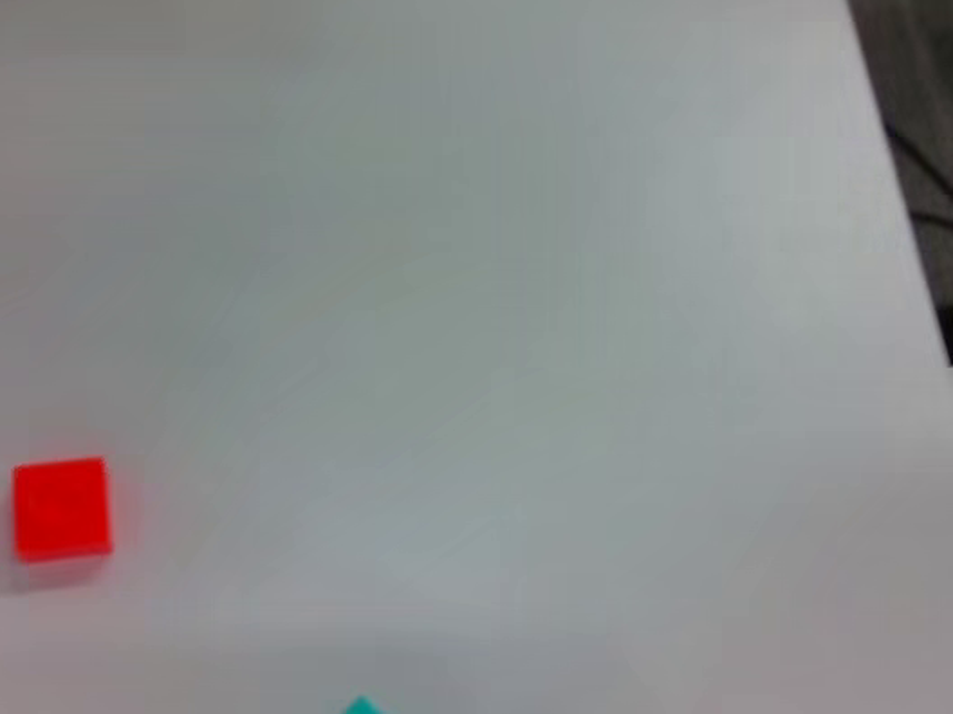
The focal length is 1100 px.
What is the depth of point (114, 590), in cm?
19.8
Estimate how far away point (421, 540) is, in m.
0.209
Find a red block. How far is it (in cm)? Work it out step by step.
Location: (60, 496)
Opposite edges: (56, 462), (64, 558)
Size in the image = √((64 - 56)² + (558 - 462)²) = 96 px
Actual size ≈ 1.7 cm
Depth = focal length × actual size / size in the image = 1100 × 1.7 / 96 = 19.5 cm
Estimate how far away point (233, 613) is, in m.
0.199
